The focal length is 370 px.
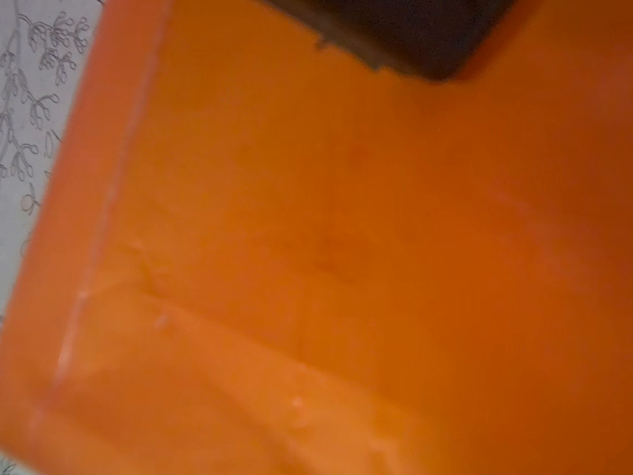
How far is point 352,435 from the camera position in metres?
0.12

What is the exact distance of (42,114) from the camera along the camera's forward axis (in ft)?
0.64

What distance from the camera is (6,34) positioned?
212mm

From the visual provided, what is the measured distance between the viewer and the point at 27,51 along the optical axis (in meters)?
0.20
